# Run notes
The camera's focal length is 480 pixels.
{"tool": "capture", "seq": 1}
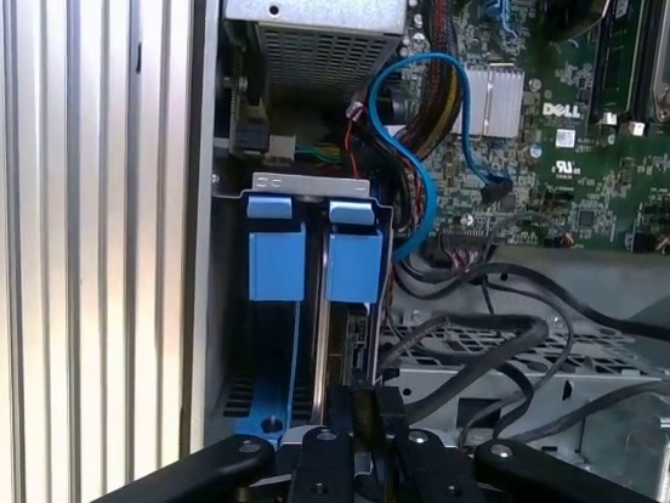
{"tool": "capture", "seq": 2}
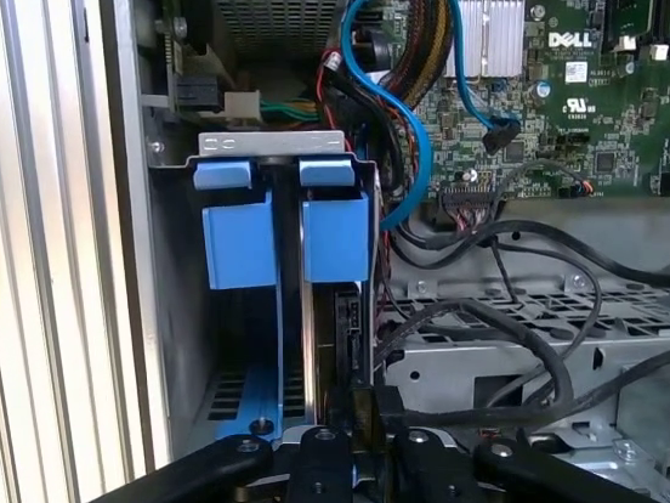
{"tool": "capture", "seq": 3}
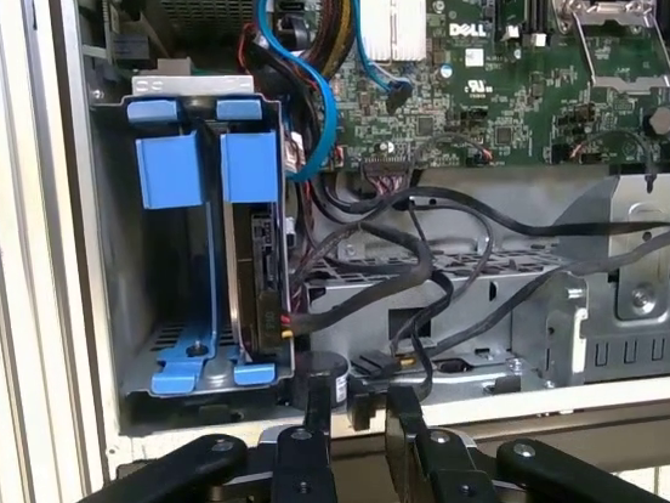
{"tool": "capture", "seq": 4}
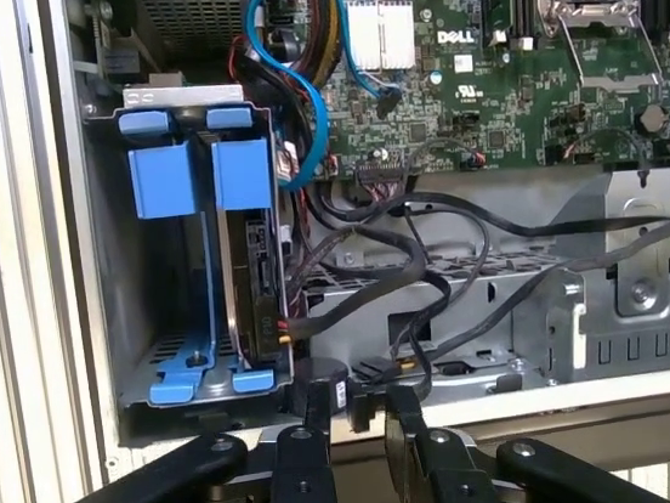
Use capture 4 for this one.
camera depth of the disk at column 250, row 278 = 0.192 metres
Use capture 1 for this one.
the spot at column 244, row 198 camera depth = 0.180 metres
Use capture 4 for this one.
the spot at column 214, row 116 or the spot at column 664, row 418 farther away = the spot at column 664, row 418
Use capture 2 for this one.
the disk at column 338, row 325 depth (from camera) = 0.160 metres
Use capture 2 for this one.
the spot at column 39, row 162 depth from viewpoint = 0.289 metres
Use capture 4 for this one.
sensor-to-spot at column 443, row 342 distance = 0.256 metres
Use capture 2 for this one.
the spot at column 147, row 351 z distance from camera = 0.142 metres
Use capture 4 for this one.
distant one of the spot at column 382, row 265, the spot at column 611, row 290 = the spot at column 382, row 265
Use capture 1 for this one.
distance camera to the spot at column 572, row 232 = 0.335 metres
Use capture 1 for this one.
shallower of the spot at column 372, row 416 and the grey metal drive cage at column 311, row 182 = the spot at column 372, row 416
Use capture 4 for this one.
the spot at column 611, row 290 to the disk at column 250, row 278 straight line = 0.214 metres
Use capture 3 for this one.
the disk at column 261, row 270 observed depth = 0.192 metres
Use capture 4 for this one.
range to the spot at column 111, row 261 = 0.194 metres
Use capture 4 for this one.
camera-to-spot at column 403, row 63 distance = 0.320 metres
